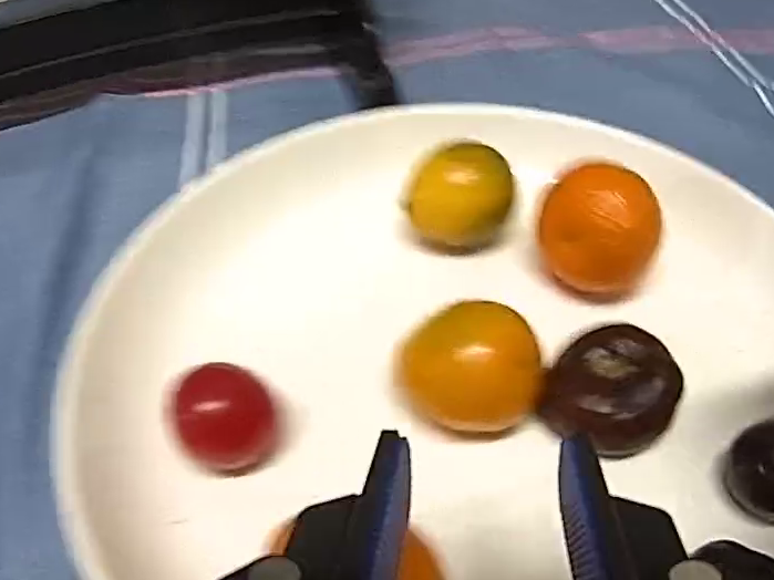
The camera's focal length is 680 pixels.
To slide the red tomato @ (x=224, y=417) horizontally in the image until it touches the yellow-green citrus, which way does the red tomato @ (x=224, y=417) move, right or left?
Right.
Say the white plate @ (x=119, y=348) is blown leftward. Does it drift toward the middle or the edge of the image?
The edge.
If you average the pixel positions of the yellow-green citrus and the red tomato @ (x=224, y=417), is the result to the right or left of the yellow-green citrus?
Left.
